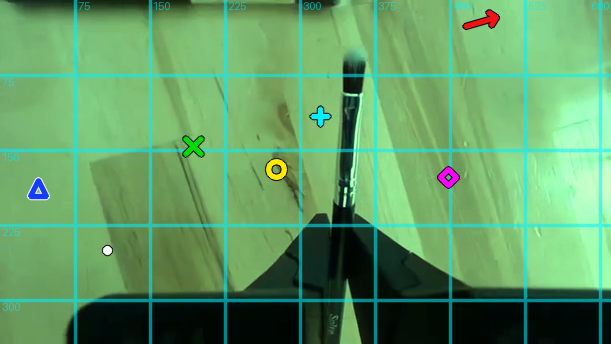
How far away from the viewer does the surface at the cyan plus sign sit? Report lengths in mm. 145 mm
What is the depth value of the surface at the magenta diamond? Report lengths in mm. 153 mm
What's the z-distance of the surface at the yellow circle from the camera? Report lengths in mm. 141 mm
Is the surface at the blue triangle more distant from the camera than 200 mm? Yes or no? no
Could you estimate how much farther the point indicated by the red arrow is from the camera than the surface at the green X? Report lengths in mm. 26 mm
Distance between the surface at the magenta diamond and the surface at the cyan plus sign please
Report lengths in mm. 70 mm
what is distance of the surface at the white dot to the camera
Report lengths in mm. 129 mm
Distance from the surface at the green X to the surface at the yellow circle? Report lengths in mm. 38 mm
